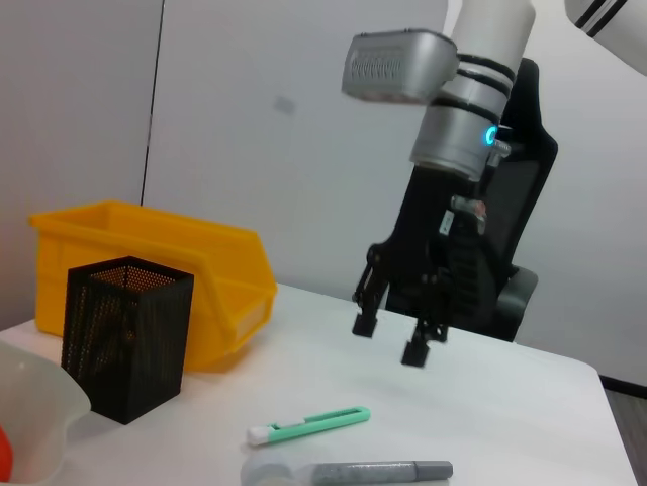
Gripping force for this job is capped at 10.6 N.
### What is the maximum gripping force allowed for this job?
10.6 N

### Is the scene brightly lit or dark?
Brightly lit

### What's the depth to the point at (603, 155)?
Depth: 2254 mm.

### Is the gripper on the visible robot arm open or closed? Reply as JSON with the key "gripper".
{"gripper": "open"}

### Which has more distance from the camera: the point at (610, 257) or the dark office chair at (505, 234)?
It's the point at (610, 257).

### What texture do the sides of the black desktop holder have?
Perforated mesh

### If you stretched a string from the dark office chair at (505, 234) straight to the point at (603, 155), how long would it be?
approx 861 mm

